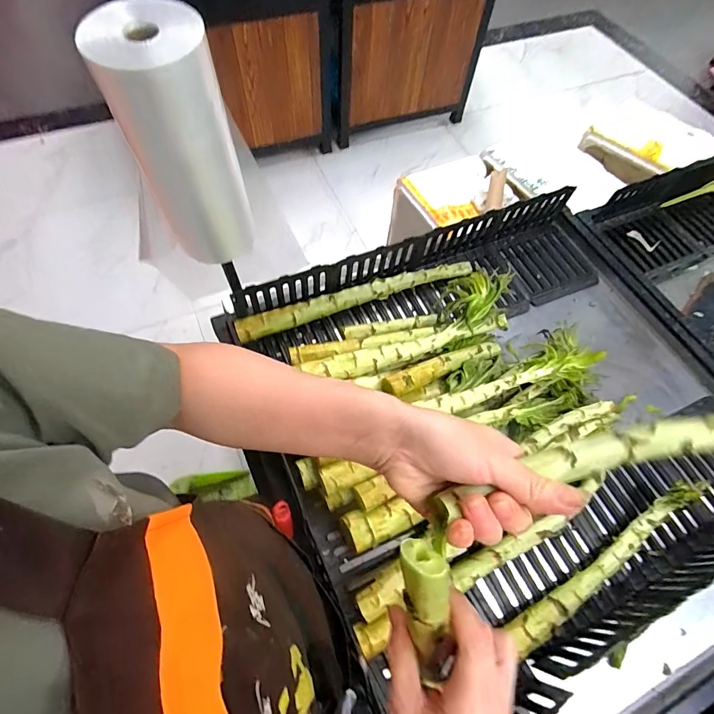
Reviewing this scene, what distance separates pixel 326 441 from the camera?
30.6 cm

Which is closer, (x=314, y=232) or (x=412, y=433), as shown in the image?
(x=412, y=433)

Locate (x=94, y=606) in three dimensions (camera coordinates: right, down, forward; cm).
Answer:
(-11.5, 10.9, 17.7)

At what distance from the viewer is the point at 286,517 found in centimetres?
52.2

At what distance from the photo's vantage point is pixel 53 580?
6.49 inches

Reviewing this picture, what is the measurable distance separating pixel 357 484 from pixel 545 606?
29.1 centimetres

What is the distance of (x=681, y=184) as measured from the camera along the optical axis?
3.069 feet

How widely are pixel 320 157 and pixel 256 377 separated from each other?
7.351 ft

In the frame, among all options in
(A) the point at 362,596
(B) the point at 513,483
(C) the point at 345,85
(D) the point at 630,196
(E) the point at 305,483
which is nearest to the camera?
(B) the point at 513,483

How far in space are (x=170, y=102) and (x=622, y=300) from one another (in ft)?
2.813

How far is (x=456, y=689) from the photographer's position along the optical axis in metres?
0.260

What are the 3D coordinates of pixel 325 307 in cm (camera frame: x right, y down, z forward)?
(-5.9, -9.0, 75.2)

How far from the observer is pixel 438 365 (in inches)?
26.61

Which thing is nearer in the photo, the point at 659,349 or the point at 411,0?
the point at 659,349

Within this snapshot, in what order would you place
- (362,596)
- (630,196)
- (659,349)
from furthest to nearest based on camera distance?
(630,196)
(659,349)
(362,596)

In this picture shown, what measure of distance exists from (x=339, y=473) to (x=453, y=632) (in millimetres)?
314

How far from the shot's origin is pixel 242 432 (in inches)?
13.40

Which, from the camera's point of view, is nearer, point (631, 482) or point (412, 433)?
point (412, 433)

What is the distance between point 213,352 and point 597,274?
0.827 metres

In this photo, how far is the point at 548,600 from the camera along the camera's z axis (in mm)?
544

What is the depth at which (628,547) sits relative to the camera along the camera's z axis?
1.915 ft

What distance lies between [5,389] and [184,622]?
0.485ft

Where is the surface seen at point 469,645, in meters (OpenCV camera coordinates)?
(0.073, 0.187, 0.265)
